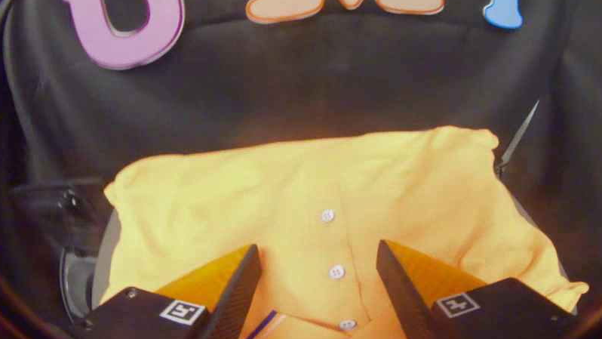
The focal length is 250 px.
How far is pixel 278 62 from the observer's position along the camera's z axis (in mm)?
366

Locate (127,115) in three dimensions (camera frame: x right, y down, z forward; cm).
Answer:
(-36.5, -11.8, 41.2)

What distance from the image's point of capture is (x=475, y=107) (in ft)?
1.489

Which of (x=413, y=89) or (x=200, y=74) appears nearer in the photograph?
(x=200, y=74)

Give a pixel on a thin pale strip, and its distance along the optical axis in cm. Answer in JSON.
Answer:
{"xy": [518, 139], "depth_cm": 65.0}

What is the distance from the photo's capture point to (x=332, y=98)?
431 millimetres

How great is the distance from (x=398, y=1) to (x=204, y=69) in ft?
1.115

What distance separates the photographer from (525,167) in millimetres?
646

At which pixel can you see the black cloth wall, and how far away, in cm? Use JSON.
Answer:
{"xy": [301, 81], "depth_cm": 40.0}

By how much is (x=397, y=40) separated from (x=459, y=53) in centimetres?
14.2

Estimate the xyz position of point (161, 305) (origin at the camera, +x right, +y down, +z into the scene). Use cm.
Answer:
(-5.6, 6.2, 7.1)

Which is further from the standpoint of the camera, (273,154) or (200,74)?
(200,74)

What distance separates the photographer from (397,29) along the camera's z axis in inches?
12.32

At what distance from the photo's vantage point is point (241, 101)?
423 millimetres

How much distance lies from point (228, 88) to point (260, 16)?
162mm

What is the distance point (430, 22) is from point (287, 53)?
0.252 m

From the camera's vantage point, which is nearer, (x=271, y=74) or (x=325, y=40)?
(x=325, y=40)

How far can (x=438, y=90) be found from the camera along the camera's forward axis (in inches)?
16.40

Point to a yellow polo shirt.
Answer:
(316, 211)

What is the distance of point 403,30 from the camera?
0.315 m
